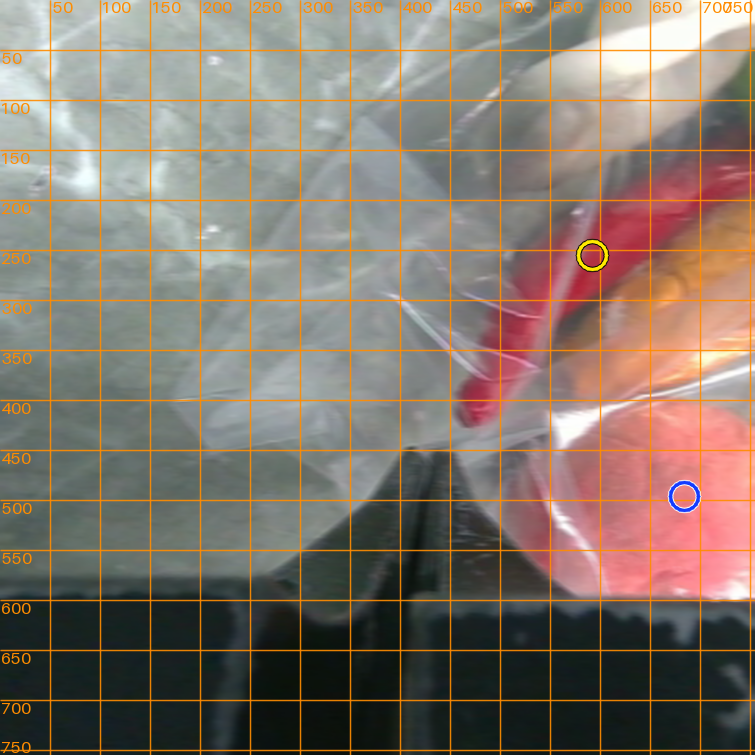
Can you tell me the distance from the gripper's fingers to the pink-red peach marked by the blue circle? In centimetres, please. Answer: 6.9
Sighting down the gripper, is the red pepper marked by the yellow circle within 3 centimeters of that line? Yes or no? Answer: no
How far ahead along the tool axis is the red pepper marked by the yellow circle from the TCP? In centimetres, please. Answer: 4.0
